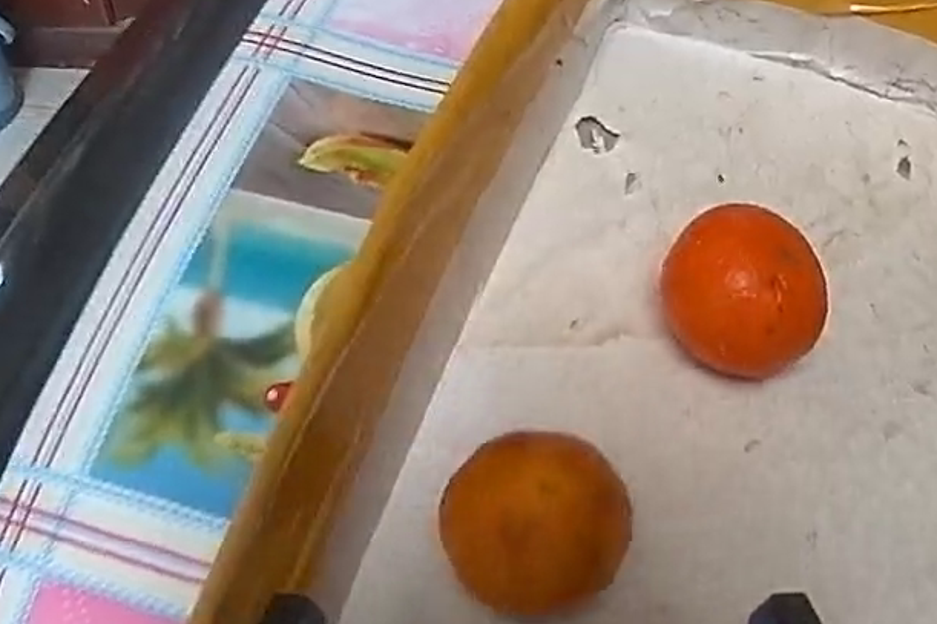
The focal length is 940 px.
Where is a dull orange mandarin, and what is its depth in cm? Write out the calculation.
Location: (537, 523)
Edge pixels: (437, 525), (631, 525)
Size in the image = 631 - 437 = 194 px
Physical size ≈ 3.2 cm
Distance from the camera = focal length × physical size / size in the image = 940 × 3.2 / 194 = 15.5 cm
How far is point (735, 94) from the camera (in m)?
0.244
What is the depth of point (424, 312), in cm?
17.3
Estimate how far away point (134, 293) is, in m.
0.200
